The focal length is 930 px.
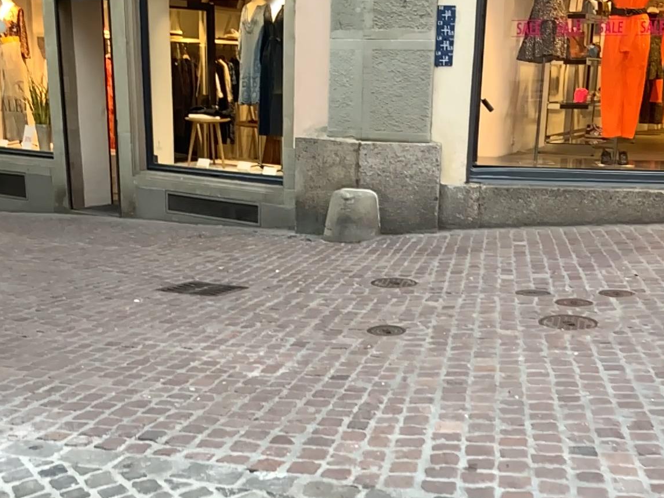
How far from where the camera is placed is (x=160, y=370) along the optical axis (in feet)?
13.6

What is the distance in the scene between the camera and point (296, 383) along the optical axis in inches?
155

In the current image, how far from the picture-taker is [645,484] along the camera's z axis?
9.27 ft

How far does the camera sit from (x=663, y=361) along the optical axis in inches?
161

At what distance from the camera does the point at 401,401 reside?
3.67m

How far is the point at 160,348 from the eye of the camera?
14.8ft

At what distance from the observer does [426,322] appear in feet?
16.1

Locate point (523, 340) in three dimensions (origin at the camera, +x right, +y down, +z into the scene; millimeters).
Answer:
(931, 444, 4531)

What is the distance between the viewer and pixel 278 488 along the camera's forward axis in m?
2.89

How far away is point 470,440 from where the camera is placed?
10.6ft

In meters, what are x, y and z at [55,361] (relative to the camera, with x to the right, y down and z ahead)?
(-1.28, 0.52, 4.32)

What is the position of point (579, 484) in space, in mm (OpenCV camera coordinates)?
(765, 726, 2847)
